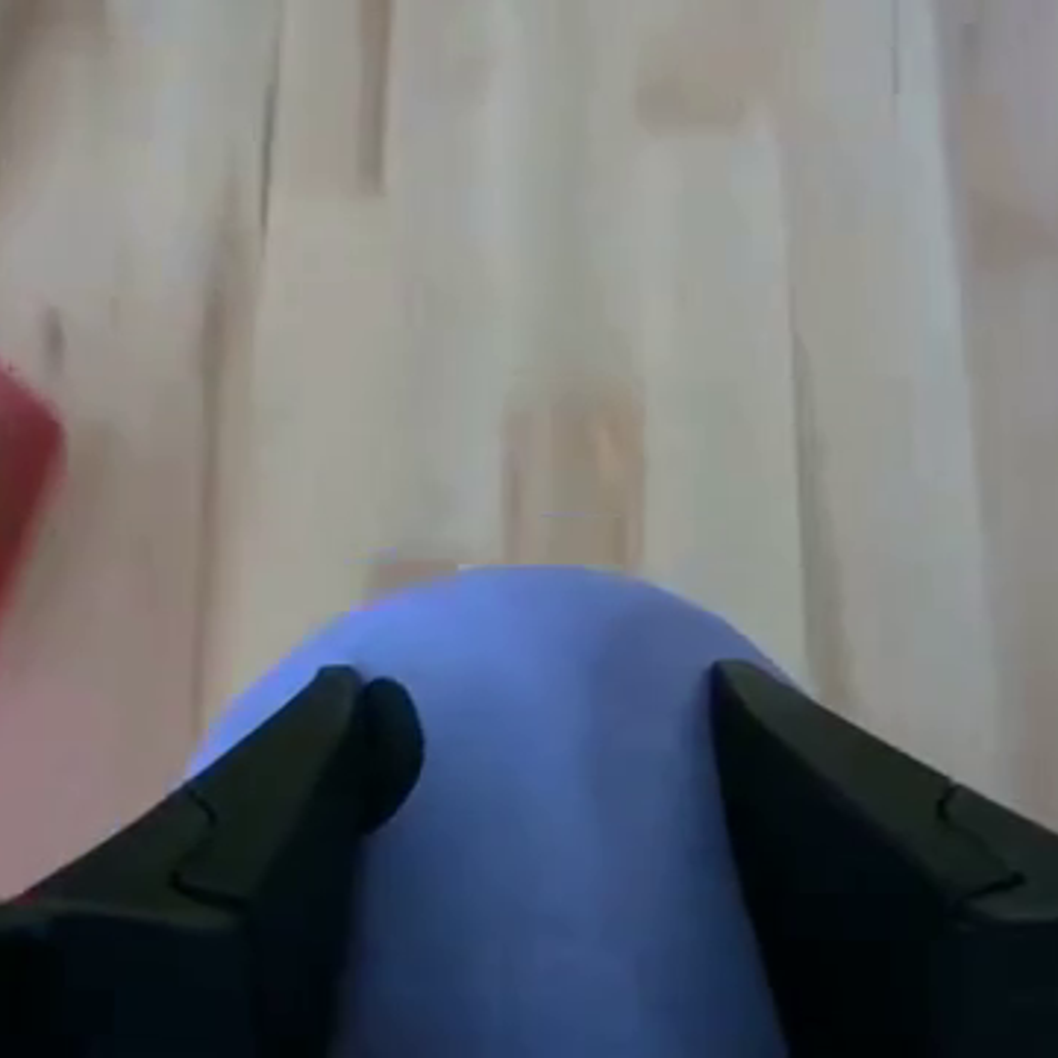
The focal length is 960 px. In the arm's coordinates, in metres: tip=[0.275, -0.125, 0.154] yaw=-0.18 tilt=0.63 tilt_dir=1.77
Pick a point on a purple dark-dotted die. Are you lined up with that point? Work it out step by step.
Purple dark-dotted die: pixel (530, 880)
Spot straight below the gripper: (540, 703)
Offset right in the picture ≈ 0.003 m
Offset up in the picture ≈ -0.017 m
Picture right, in the arm's axes = (cos(yaw), sin(yaw)) = (cos(-0.18), sin(-0.18)) = (0.984, -0.179)
Picture up, in the arm's axes = (-sin(yaw), cos(yaw)) = (0.179, 0.984)
Move = offset right · picture right + offset up · picture up = 0.003 · (0.984, -0.179) + (-0.017) · (0.179, 0.984) = (0.000, -0.017) m
Target = tip + move = (0.275, -0.125) + (0.000, -0.017) = (0.275, -0.142) m
Length of the move = √(0.000² + (-0.017)²) = 0.017 m
Lined up (within 0.02 m)? 0.017 < 0.02, so yes
